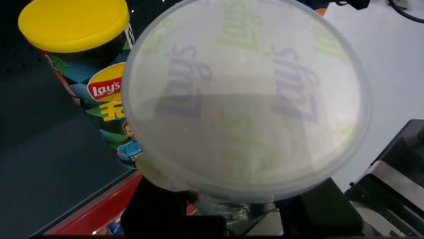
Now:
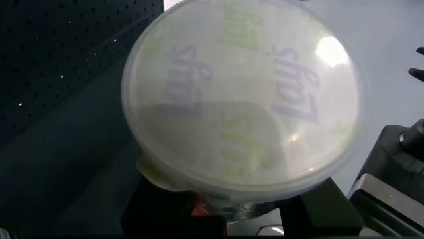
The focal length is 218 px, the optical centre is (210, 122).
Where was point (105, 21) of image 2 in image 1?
out of view
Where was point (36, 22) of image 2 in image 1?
out of view
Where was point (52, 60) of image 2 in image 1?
out of view
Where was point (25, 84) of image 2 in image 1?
out of view
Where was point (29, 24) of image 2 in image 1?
out of view
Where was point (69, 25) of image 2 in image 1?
out of view
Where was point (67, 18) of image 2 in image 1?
out of view
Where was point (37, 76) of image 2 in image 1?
out of view
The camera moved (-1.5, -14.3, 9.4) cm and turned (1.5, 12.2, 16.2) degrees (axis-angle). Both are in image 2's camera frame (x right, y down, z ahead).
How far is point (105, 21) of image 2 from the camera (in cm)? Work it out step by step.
Same point in image 1: out of view, so can't triangulate
Depth by eye ≈ 41.0 cm
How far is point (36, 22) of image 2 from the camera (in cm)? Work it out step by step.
Same point in image 1: out of view, so can't triangulate
Depth by eye ≈ 31.4 cm
